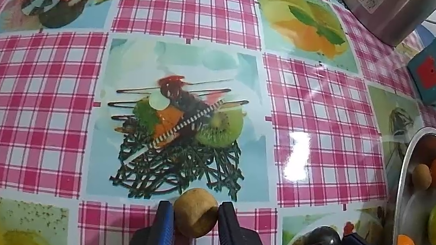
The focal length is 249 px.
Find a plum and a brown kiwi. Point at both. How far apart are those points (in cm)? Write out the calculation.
Plum: pixel (322, 238), depth ~ 13.2 cm
Brown kiwi: pixel (195, 210), depth ~ 12.1 cm
Offset in the image plane ~ 8.3 cm
Depth offset = 13.2 - 12.1 = 1.1 cm
Total distance = sqrt(offset in the image plane**2 + depth offset**2) = sqrt(8.3**2 + 1.1**2) = 8.4 cm
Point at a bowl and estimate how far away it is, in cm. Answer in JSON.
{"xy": [405, 178], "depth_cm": 14.1}
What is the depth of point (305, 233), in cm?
14.9
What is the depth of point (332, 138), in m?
0.176
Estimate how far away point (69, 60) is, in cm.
15.8
